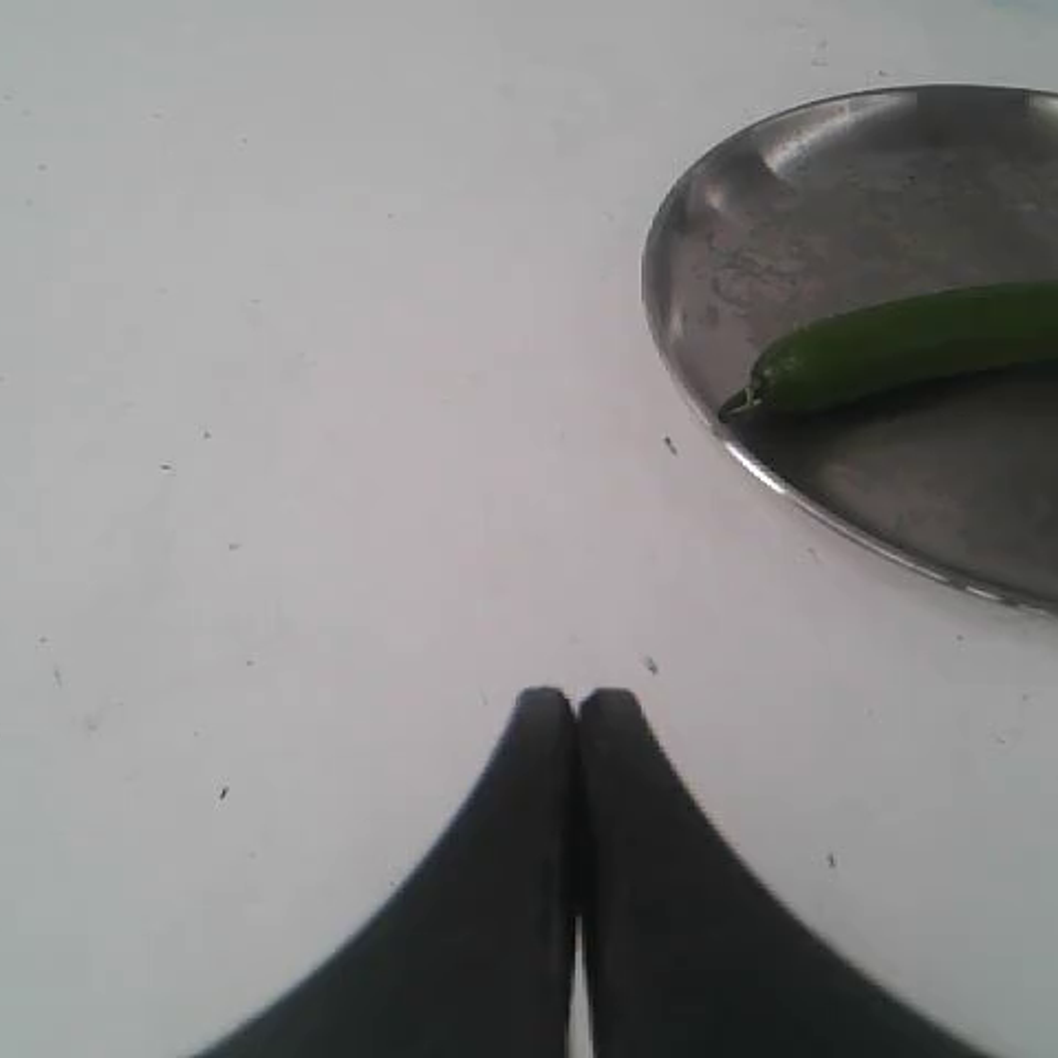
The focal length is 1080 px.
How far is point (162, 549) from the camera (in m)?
0.23
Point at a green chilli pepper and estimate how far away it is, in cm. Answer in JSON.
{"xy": [962, 344], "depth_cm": 27.0}
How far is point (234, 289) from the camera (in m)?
0.30
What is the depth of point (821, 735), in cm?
21.2
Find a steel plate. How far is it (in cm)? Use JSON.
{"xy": [915, 157], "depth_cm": 36.6}
